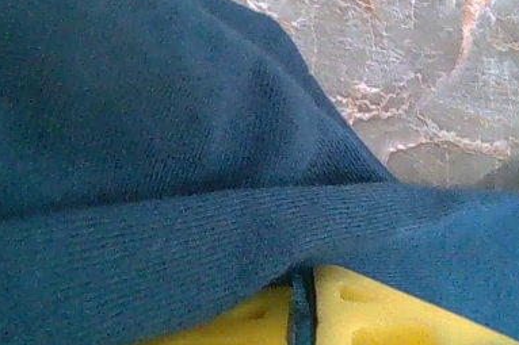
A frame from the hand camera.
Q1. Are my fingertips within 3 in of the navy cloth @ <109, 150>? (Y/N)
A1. Y

